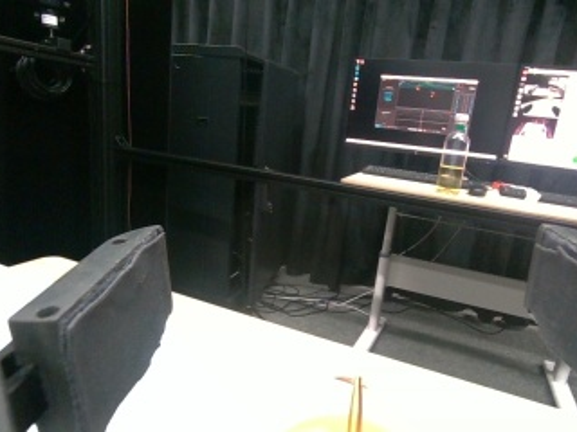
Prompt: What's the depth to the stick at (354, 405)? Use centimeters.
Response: Around 21.3 cm.

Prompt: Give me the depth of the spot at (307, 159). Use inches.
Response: Around 83.1 in.

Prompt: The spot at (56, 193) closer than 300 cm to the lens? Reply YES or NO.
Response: YES.

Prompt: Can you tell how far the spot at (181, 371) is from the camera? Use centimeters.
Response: Around 38.7 cm.

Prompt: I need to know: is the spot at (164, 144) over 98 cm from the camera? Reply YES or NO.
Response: YES.

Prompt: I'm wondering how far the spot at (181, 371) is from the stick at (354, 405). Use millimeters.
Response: Around 228 mm.

